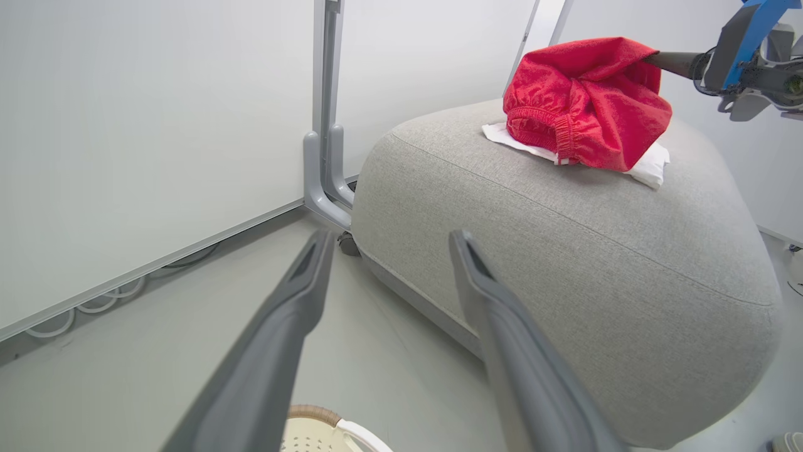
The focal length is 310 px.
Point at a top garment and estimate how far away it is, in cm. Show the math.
Position in the image: (586, 108)
Edge pixels: (579, 162), (598, 38)
Apparent size = √((598 - 579)² + (162 - 38)²) = 125 px
Real size ≈ 15.2 cm
Depth = focal length × real size / apparent size = 310 × 15.2 / 125 = 37.7 cm
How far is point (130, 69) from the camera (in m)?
0.38
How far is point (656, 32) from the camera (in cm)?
102.4
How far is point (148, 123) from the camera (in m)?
0.42
